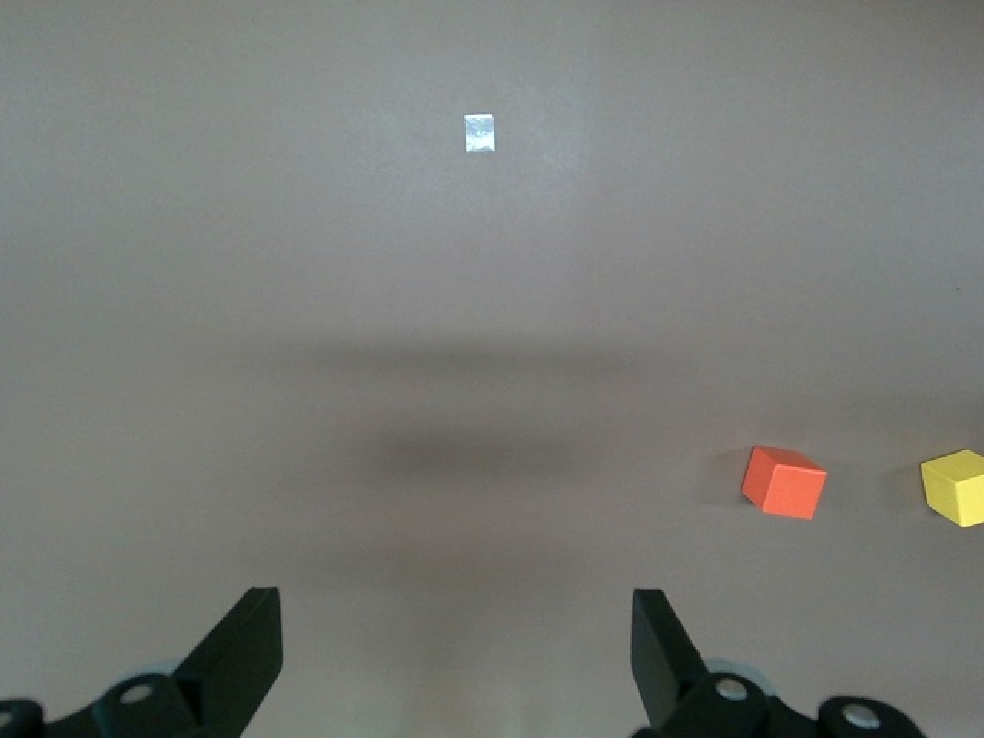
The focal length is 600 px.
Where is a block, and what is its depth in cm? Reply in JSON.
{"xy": [784, 483], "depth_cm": 54.0}
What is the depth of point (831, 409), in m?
0.574
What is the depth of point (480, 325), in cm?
54.5
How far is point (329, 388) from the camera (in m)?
0.554
